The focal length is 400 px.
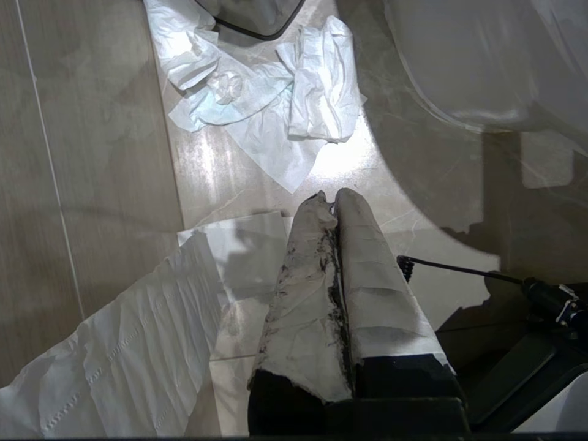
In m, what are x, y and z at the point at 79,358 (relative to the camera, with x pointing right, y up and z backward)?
(-0.094, -0.061, -0.174)

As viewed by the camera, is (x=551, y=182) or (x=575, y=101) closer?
(x=575, y=101)

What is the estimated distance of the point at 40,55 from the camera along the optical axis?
0.33 metres

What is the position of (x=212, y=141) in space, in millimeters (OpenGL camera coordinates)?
(-121, 120, -606)

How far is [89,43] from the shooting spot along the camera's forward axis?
1.355 feet

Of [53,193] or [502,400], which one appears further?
[502,400]

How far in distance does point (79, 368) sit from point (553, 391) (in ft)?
1.31

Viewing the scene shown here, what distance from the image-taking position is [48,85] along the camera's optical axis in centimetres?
33.5

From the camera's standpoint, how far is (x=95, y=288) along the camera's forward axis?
358 millimetres

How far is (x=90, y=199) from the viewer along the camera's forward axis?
37.5cm

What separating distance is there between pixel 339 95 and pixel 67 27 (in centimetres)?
34.0

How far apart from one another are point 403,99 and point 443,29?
0.14 m

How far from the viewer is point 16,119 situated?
0.29 m

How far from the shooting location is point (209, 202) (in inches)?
24.11

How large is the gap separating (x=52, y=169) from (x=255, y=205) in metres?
0.32

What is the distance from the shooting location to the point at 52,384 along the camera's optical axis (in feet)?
0.50
